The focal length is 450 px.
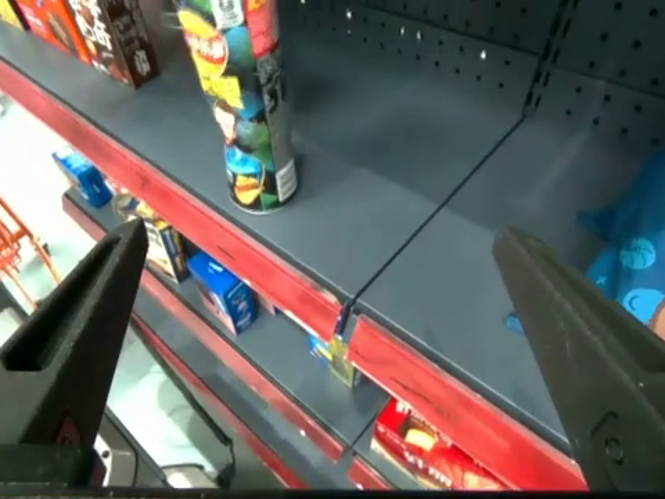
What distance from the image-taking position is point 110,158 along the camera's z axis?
49.2 centimetres

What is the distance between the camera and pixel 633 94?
1.363ft

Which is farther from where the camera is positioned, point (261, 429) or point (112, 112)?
point (261, 429)

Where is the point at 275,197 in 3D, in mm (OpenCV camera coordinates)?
(-50, -45, 393)

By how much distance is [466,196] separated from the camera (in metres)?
0.42

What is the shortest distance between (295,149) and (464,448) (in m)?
0.30

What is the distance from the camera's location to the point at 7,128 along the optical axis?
85.13 inches

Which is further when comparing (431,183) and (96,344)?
(431,183)

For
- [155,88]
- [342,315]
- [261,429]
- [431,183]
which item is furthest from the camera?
[261,429]

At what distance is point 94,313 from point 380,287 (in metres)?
0.29

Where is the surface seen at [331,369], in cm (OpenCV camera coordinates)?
(-0.3, 19.5, 75.3)

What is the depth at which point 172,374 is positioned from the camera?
136.1 centimetres

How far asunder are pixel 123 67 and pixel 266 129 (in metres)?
0.30

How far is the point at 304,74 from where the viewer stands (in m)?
0.55

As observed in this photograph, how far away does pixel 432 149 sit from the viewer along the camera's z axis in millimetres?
462

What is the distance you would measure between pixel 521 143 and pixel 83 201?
0.93m

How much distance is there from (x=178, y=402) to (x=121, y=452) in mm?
1013

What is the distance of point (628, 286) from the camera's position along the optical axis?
27.3 cm

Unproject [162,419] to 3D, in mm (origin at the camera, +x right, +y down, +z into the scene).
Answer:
(-504, 503, 1319)

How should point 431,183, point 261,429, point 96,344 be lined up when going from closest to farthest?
point 96,344 → point 431,183 → point 261,429

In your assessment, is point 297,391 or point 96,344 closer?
point 96,344

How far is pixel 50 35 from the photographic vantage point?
605 millimetres

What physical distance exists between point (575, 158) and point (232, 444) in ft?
3.53
